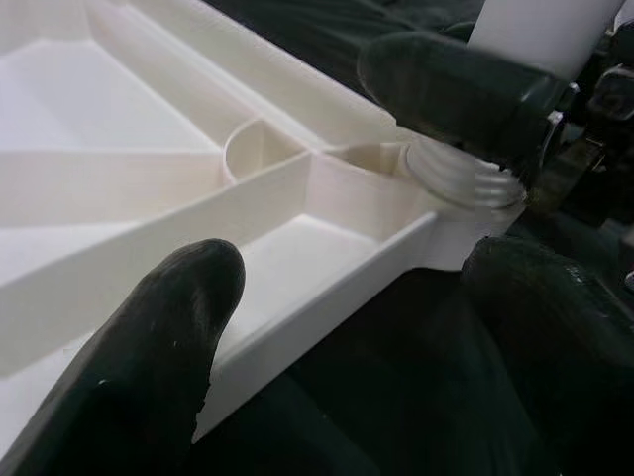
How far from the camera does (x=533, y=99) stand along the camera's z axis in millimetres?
84

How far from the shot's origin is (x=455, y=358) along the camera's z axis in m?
0.133

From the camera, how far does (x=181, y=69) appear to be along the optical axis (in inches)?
7.28

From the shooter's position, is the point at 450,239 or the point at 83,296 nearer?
the point at 83,296

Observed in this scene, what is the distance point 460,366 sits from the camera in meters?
0.130

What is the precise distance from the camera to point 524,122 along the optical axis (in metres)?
0.087

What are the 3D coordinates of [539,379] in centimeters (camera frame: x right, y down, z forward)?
(3.7, 2.4, 6.8)

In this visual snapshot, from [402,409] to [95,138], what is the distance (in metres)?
0.165

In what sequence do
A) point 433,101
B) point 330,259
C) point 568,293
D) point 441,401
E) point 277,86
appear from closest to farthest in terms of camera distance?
point 568,293
point 433,101
point 441,401
point 330,259
point 277,86

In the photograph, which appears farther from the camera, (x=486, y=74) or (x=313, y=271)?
(x=313, y=271)

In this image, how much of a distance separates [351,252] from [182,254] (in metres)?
0.075

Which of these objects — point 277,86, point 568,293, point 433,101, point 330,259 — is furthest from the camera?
point 277,86

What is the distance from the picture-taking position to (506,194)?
4.92 inches

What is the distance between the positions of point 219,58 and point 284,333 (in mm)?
186

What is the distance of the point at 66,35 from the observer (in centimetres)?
22.4

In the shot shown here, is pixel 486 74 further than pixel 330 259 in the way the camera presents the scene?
No

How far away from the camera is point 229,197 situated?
0.122 m

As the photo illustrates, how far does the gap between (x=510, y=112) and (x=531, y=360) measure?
5.1cm

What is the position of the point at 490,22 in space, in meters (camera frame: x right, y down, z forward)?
(0.039, -0.049, 0.091)

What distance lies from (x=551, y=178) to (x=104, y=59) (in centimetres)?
22.9

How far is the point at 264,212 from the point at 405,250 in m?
0.050

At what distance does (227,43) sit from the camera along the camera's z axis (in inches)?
8.46

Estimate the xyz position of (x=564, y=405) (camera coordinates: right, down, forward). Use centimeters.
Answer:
(3.8, 2.6, 6.2)
